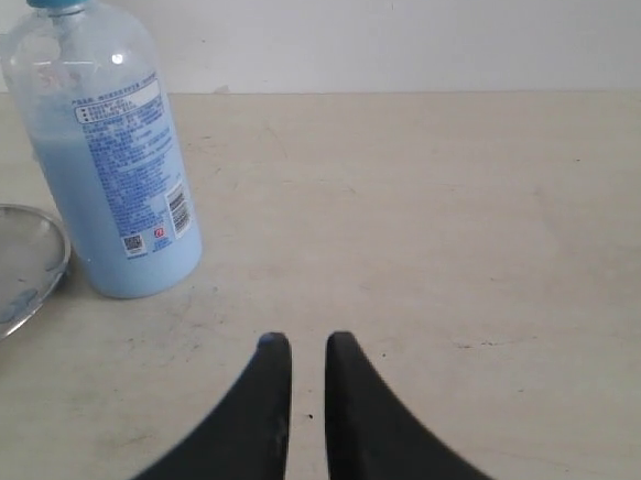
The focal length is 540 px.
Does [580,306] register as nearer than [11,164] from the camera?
Yes

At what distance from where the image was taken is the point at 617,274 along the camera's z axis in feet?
1.263

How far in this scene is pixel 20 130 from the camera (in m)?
0.632

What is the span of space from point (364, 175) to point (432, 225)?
9.7cm

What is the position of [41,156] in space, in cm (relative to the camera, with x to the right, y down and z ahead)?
(-16.7, -5.0, 32.5)

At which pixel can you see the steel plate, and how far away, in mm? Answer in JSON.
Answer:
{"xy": [2, 273], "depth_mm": 418}

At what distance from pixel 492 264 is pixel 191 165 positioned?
30.7cm

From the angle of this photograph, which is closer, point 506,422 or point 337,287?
point 506,422

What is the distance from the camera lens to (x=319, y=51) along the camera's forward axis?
631 mm

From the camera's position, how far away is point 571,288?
0.376m

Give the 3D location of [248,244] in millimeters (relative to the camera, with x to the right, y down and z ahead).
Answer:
(-58, 4, 436)

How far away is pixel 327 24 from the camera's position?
2.000 feet

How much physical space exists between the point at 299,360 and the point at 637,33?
51.3 centimetres

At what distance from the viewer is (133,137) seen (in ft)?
1.060

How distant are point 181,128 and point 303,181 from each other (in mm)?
190

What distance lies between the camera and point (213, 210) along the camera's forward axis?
477 millimetres

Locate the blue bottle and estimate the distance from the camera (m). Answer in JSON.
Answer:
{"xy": [113, 160], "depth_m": 0.324}

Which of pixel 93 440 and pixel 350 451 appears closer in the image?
pixel 350 451

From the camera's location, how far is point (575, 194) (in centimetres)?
46.3
